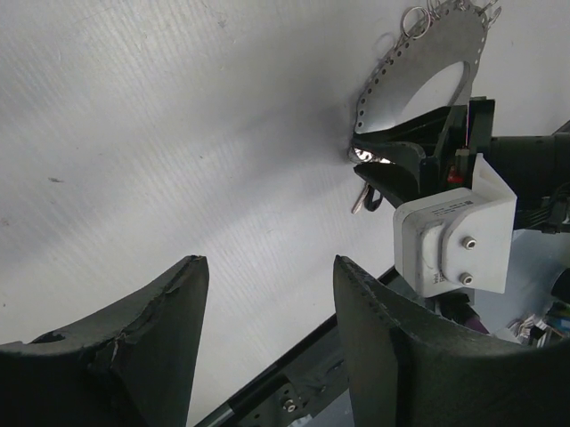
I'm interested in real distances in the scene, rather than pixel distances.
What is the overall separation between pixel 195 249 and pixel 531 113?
1.464ft

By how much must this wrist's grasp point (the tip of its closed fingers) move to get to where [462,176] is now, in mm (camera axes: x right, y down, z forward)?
(103, -40, 64)

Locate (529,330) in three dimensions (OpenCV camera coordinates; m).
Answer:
(0.536, 0.257, 0.856)

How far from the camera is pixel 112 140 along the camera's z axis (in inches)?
8.92

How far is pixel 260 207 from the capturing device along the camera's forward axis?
0.31 meters

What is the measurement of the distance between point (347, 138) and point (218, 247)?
0.14 m

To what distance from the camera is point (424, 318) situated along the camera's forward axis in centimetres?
8.8

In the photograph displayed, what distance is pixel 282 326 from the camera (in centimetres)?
38.1

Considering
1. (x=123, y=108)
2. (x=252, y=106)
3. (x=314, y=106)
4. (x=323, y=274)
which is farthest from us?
(x=323, y=274)

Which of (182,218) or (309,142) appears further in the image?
(309,142)

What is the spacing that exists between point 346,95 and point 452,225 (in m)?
0.17

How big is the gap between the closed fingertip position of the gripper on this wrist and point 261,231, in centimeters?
17.0

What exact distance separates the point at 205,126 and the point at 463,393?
0.765ft

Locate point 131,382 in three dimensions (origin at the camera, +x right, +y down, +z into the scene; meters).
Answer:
(-0.029, 0.032, 0.071)

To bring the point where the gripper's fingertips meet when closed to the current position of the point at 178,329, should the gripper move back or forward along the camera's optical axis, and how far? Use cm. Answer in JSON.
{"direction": "back", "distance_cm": 4.4}

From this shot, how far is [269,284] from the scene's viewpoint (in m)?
0.35

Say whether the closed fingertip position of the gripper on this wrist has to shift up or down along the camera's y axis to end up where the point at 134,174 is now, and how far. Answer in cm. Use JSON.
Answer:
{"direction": "up", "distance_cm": 4.4}

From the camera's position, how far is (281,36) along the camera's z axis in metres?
0.26

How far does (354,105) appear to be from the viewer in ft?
1.05

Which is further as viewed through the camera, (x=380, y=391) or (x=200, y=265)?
(x=200, y=265)

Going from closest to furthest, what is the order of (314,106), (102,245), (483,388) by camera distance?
(483,388) → (102,245) → (314,106)

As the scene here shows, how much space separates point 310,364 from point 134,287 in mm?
243

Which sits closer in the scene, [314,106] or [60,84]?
[60,84]

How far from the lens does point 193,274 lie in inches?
4.82

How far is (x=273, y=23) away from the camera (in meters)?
0.25

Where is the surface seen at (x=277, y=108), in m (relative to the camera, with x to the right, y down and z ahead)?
(-0.006, -0.076, 0.282)

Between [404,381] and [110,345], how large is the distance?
5.2 centimetres
